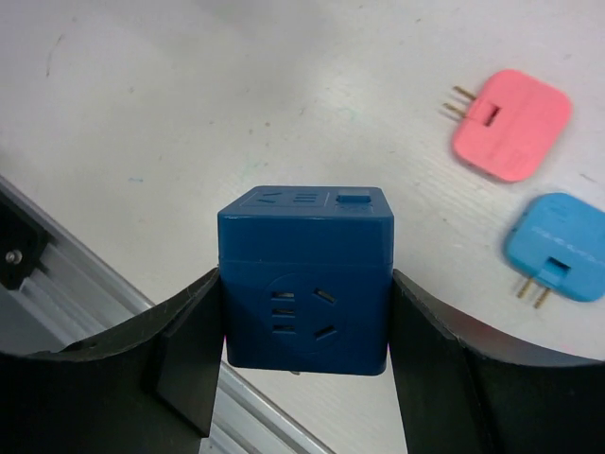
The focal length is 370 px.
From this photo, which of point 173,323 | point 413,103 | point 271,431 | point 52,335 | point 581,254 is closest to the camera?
point 173,323

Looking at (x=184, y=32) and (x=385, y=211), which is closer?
(x=385, y=211)

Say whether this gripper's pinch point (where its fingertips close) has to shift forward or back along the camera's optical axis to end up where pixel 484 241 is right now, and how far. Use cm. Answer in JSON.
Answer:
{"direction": "forward", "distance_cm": 11.3}

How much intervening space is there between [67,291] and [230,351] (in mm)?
298

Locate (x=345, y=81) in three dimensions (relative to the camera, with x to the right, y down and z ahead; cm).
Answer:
(2.7, -11.5, 28.2)

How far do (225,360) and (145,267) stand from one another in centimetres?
11.0

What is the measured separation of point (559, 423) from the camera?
4.8 centimetres

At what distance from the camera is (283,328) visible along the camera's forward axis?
129 mm

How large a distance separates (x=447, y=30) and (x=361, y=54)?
62 millimetres

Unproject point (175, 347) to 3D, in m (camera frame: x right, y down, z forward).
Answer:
(-0.032, 0.027, 0.088)

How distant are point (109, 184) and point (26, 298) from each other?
148 mm

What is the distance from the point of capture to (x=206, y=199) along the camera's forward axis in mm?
314

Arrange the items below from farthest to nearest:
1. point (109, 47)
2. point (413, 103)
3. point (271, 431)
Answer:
1. point (109, 47)
2. point (271, 431)
3. point (413, 103)

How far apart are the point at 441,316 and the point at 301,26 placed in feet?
0.885

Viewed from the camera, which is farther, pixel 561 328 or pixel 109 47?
pixel 109 47

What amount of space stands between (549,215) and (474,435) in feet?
0.703

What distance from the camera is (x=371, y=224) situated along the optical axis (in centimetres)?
11.6

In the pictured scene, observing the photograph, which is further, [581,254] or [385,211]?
[581,254]

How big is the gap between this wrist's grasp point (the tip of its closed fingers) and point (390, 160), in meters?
0.158

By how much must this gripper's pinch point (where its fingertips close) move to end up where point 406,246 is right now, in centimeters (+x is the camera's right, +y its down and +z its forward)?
(7.3, -0.8, 12.6)

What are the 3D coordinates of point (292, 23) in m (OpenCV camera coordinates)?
(-0.014, -0.165, 0.290)

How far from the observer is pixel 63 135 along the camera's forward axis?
349mm

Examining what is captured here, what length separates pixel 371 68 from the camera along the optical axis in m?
0.276

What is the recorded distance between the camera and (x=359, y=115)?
28.0 centimetres

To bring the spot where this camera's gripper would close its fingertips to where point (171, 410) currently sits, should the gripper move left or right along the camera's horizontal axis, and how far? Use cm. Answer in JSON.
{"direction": "left", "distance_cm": 3.1}

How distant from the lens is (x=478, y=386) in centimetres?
6.4

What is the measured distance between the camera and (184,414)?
9.4cm
